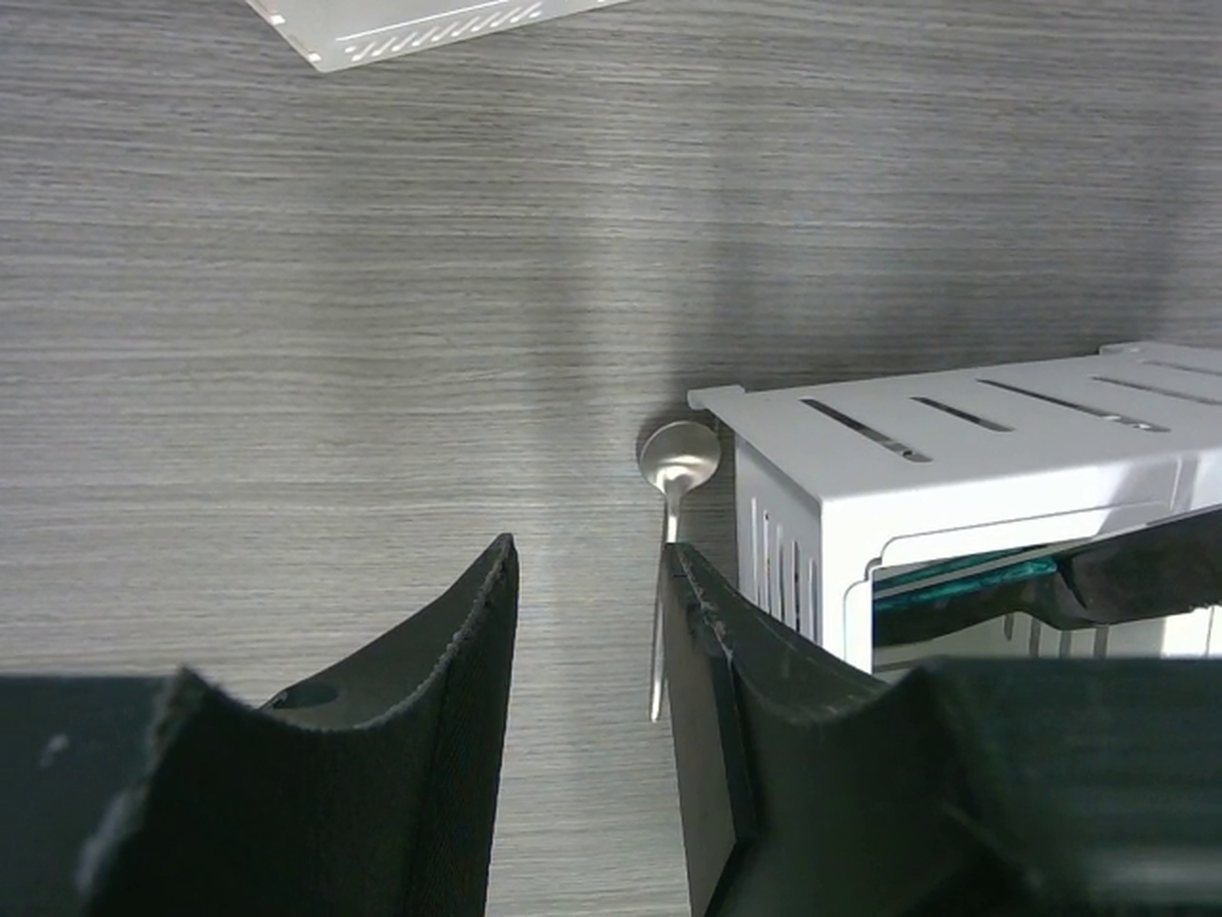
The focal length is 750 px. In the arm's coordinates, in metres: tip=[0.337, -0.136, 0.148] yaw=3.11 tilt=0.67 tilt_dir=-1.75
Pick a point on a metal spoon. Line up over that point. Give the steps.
Metal spoon: pixel (680, 457)
Going straight down, the gripper lands at: (555, 435)
Offset right in the picture ≈ 0.044 m
Offset up in the picture ≈ -0.006 m
Picture right, in the arm's axes = (cos(yaw), sin(yaw)) = (cos(3.11), sin(3.11)) = (-1.000, 0.032)
Picture up, in the arm's axes = (-sin(yaw), cos(yaw)) = (-0.032, -1.000)
Move = offset right × picture right + offset up × picture up = 0.044 × (-1.000, 0.032) + (-0.006) × (-0.032, -1.000) = (-0.044, 0.007) m
New position = tip + move = (0.337, -0.136) + (-0.044, 0.007) = (0.293, -0.129) m
Distance to move = √((-0.044)² + 0.007²) = 0.045 m
Lined up before moving (within 0.02 m)? 0.045 ≥ 0.02, so no
